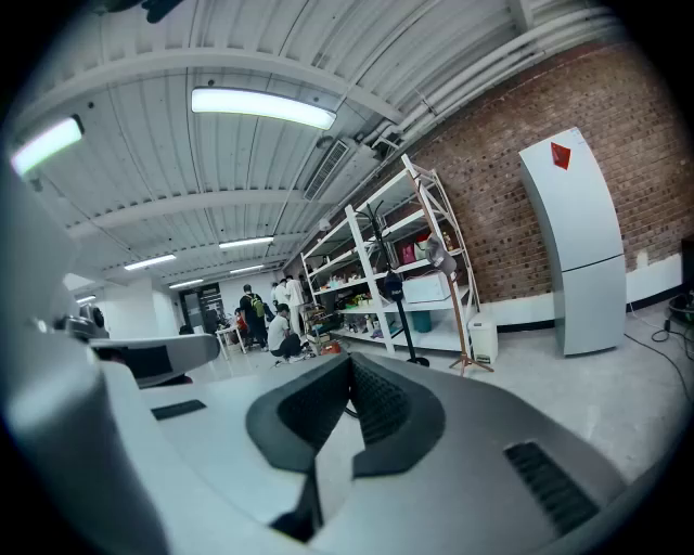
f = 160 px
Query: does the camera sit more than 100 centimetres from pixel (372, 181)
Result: Yes.
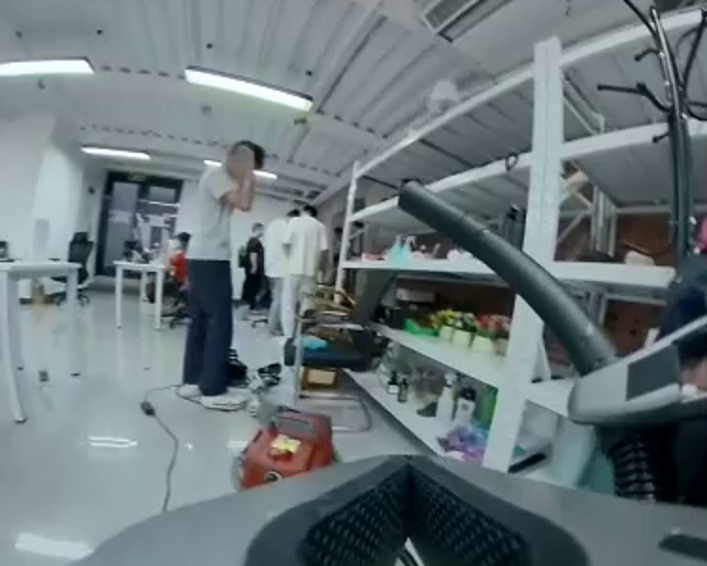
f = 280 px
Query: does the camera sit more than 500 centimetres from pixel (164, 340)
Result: No.
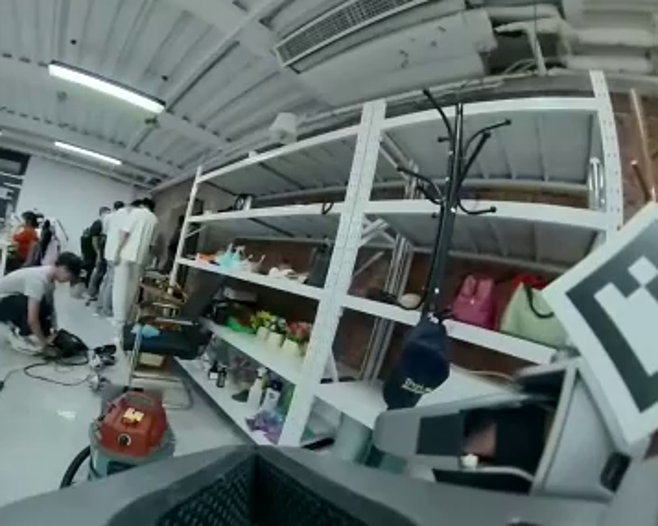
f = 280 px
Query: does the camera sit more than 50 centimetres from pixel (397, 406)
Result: Yes.
